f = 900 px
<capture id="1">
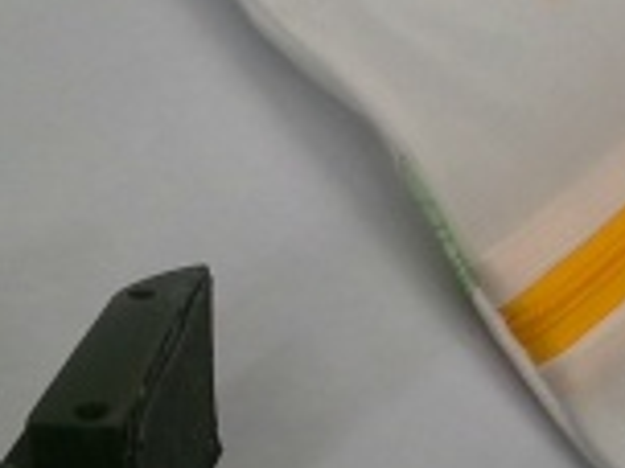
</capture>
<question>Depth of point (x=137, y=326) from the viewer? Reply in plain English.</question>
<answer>The depth at point (x=137, y=326) is 91 mm.</answer>
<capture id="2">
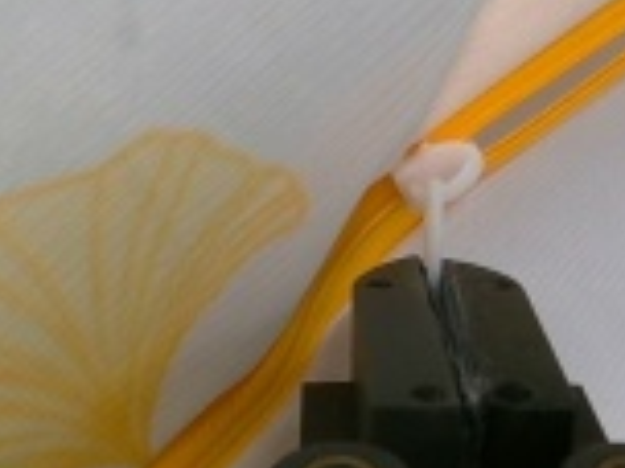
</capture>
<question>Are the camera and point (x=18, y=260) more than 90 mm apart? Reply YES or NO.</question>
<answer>YES</answer>
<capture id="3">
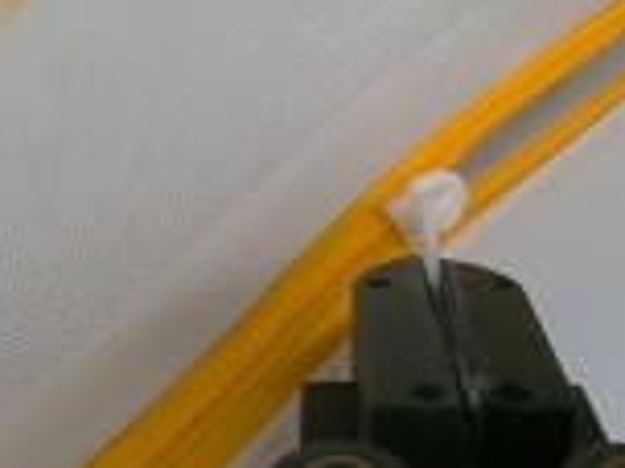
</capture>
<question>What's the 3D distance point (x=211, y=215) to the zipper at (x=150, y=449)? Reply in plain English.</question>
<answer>The 3D distance between point (x=211, y=215) and the zipper at (x=150, y=449) comes to 37 mm.</answer>
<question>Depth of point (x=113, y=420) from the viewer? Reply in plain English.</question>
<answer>From the lens, point (x=113, y=420) is about 115 mm away.</answer>
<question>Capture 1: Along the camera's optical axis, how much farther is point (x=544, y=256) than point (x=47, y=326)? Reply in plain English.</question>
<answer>The depth offset of point (x=544, y=256) relative to point (x=47, y=326) is 26 mm.</answer>
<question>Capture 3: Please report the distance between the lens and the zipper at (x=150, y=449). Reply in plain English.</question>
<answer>In camera coordinates, the zipper at (x=150, y=449) has a depth of 113 mm.</answer>
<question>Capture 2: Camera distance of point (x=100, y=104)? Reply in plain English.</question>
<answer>Point (x=100, y=104) lies at roughly 119 mm from the camera.</answer>
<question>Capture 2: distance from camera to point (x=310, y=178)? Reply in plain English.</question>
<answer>The depth at point (x=310, y=178) is 118 mm.</answer>
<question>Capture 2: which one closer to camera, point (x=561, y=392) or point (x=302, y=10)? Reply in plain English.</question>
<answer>Comparing point (x=561, y=392) and point (x=302, y=10), the smaller distance from the camera belongs to point (x=561, y=392).</answer>
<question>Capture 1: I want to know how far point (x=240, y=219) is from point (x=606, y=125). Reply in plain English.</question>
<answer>A straight line from point (x=240, y=219) to point (x=606, y=125) would be 77 mm long.</answer>
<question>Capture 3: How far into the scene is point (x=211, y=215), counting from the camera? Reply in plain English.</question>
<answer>Along the camera's viewing axis, point (x=211, y=215) is 134 mm out.</answer>
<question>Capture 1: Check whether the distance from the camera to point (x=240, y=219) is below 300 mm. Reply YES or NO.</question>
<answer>YES</answer>
